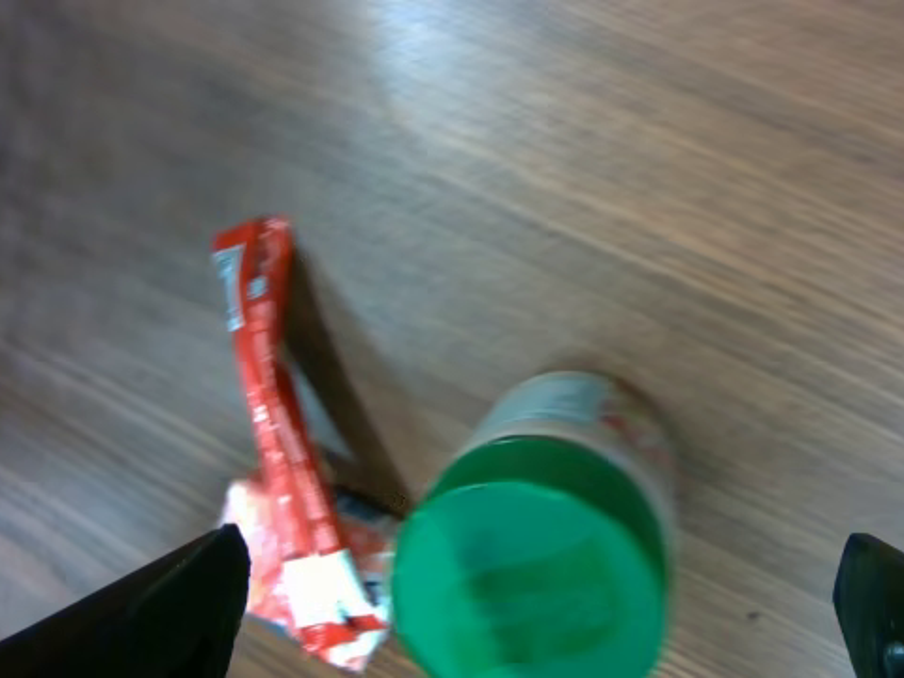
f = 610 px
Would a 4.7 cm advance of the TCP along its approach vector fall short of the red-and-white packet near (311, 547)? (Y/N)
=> Y
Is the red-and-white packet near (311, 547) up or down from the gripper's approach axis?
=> down
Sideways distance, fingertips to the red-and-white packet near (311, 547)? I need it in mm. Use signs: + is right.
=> -79
